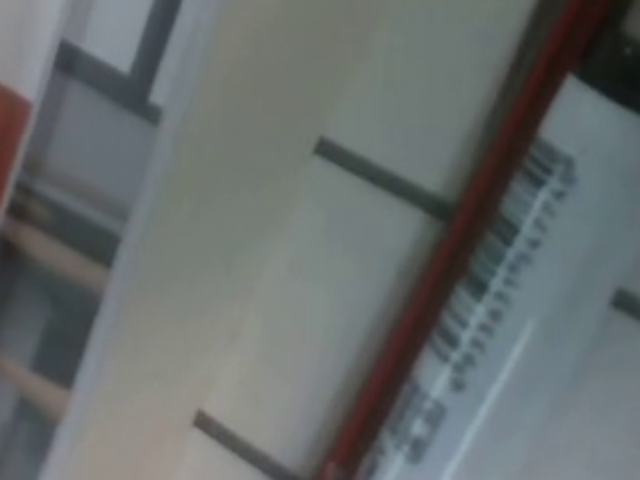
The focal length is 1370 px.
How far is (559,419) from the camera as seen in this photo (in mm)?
161

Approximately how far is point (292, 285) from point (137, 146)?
0.04 metres

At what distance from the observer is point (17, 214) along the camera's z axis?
152 millimetres

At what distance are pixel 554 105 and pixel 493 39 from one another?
1.9 centimetres

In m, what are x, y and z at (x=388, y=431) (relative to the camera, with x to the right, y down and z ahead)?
(0.008, 0.022, 0.159)

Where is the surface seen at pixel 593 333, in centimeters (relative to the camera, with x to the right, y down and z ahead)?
(3.1, 1.1, 15.7)

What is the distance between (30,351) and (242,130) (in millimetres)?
33

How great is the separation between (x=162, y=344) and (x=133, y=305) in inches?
0.47

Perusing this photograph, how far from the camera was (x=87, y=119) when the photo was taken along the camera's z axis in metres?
0.15

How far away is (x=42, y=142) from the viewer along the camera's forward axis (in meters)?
0.15

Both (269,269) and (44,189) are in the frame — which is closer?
(44,189)

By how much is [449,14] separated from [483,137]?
0.051ft

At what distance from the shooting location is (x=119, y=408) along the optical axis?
0.16m

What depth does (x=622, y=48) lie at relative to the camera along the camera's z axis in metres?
0.14

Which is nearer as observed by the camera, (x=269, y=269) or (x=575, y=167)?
(x=575, y=167)

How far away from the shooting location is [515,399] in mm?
155

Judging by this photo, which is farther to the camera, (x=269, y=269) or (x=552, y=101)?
(x=269, y=269)

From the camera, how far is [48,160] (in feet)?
0.49

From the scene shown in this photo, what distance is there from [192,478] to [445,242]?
0.05m

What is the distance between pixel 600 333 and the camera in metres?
0.16

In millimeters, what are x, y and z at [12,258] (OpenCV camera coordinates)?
(-33, 2, 152)
